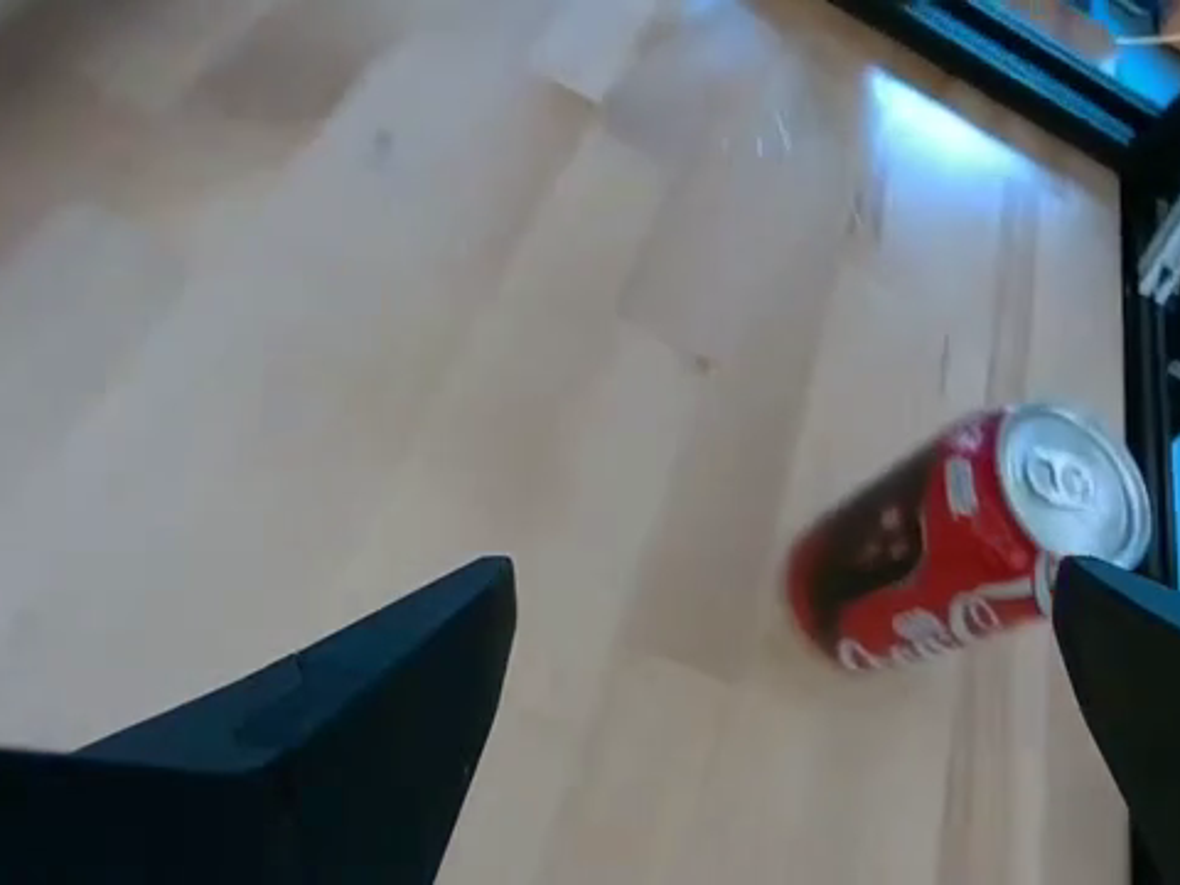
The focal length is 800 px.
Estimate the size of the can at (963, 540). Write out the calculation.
Real size ≈ 12.9 cm
Edge pixels: (807, 632), (1123, 448)
Size in the image = √((1123 - 807)² + (632 - 448)²) = 366 px
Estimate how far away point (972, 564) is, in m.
0.227
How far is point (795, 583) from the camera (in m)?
0.314
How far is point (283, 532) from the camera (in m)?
0.258
